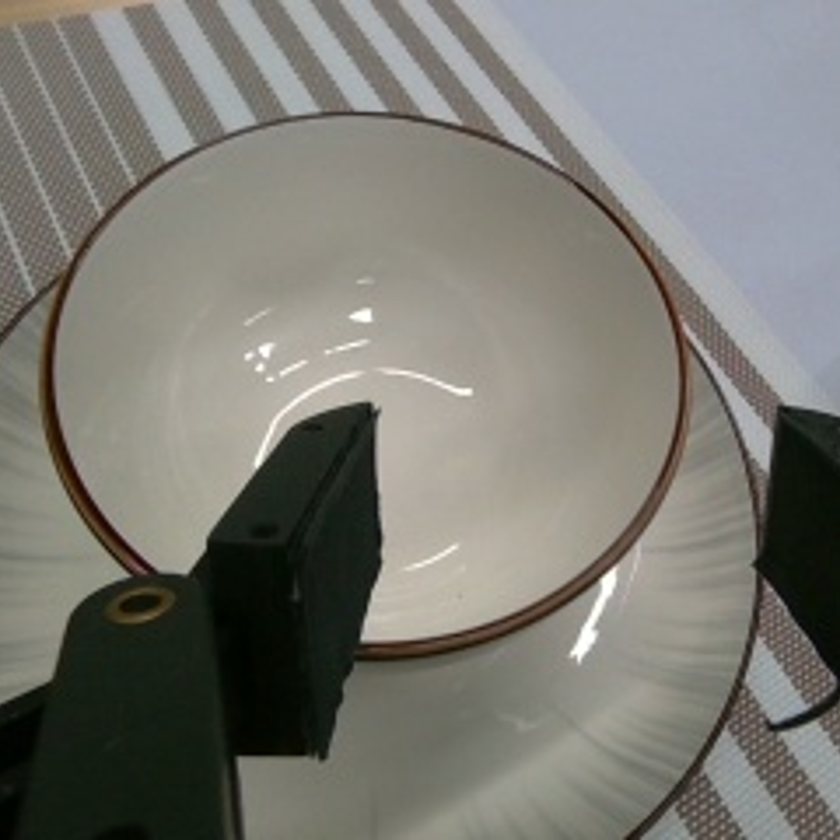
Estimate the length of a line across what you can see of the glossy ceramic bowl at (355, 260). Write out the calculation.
Physical size: about 11.0 cm
Opposite edges: (75, 270), (668, 482)
Size in pixels = sqrt((668 - 75)^2 + (482 - 270)^2) = 630 px
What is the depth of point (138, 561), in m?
0.110
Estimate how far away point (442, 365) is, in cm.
20.0
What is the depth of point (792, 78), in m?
0.329
